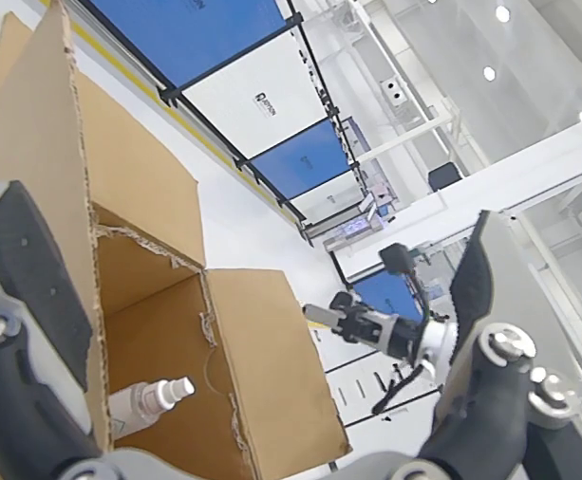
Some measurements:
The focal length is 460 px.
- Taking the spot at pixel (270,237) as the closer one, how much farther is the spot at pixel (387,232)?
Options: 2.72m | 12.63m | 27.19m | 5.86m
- 2.72m
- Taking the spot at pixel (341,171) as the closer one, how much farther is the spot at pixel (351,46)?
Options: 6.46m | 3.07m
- 3.07m
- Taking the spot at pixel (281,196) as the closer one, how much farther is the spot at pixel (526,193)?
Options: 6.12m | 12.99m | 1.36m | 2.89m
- 1.36m
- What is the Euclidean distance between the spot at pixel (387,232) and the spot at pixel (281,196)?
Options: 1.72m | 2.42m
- 2.42m
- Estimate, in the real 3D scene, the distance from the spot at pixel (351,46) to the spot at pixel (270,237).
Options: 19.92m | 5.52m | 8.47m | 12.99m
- 5.52m
